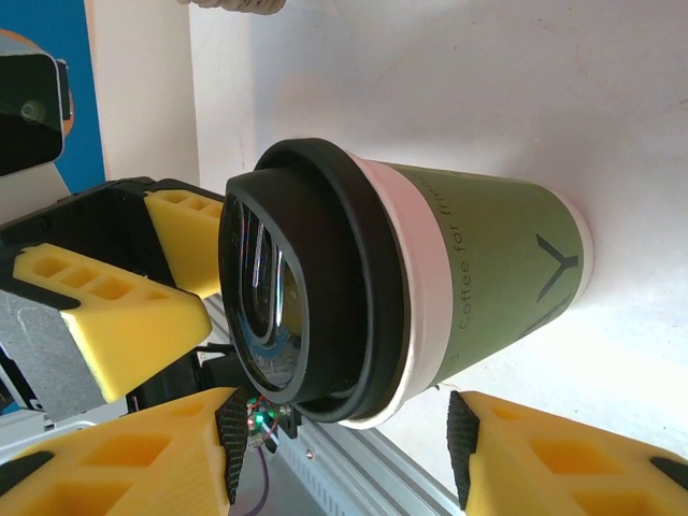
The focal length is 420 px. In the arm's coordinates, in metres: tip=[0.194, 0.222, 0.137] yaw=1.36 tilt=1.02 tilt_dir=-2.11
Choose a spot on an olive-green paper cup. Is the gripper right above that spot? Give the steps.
Olive-green paper cup: pixel (484, 270)
Going straight down, the gripper lands at: (397, 391)
Offset right in the picture ≈ -0.003 m
Offset up in the picture ≈ 0.026 m
Picture right, in the arm's axes = (cos(yaw), sin(yaw)) = (cos(1.36), sin(1.36)) = (0.209, 0.978)
Picture up, in the arm's axes = (-sin(yaw), cos(yaw)) = (-0.978, 0.209)
Move = offset right × picture right + offset up × picture up = -0.003 × (0.209, 0.978) + 0.026 × (-0.978, 0.209) = (-0.026, 0.002) m
Goal = tip + move = (0.194, 0.222) + (-0.026, 0.002) = (0.168, 0.224) m
Distance to move = √((-0.026)² + 0.002²) = 0.026 m
Lined up (within 0.02 m)? 0.026 ≥ 0.02, so no
